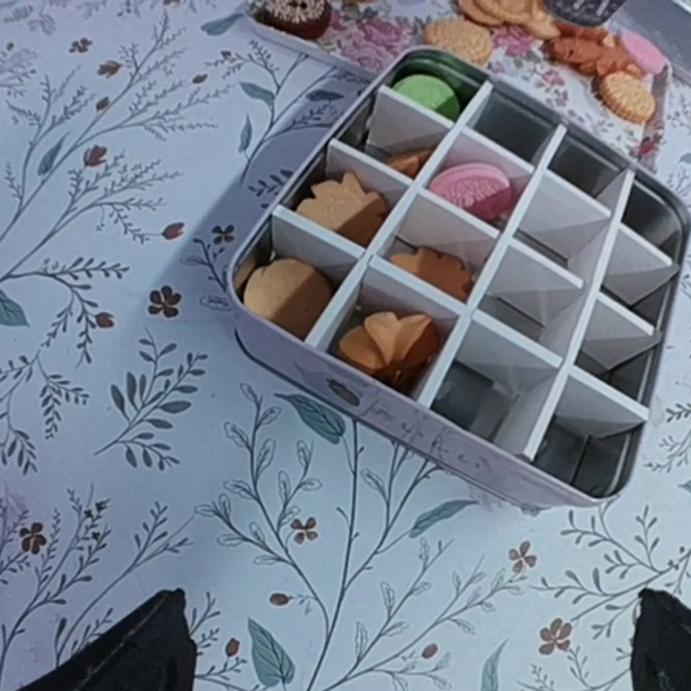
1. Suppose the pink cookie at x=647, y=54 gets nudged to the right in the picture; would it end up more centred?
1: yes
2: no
2
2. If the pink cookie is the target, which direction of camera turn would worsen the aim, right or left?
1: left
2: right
1
